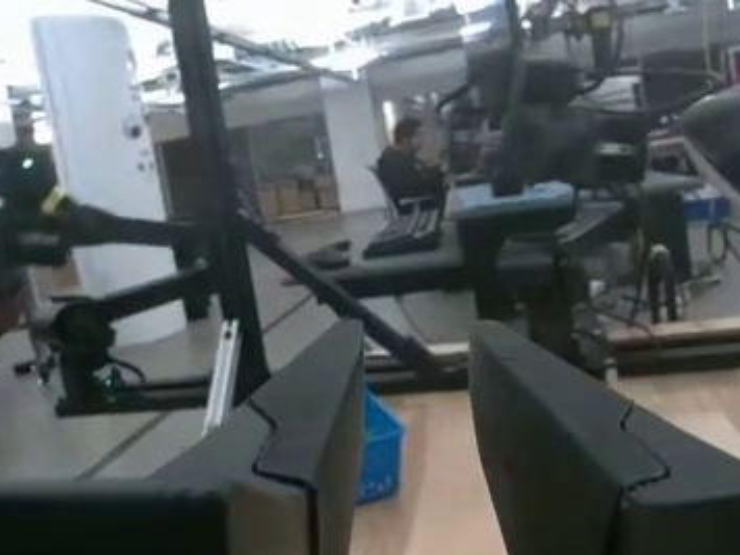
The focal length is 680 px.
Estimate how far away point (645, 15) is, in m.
4.29
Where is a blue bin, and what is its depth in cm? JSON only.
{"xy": [385, 431], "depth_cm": 58.9}
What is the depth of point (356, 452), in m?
0.09
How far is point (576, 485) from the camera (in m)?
0.07
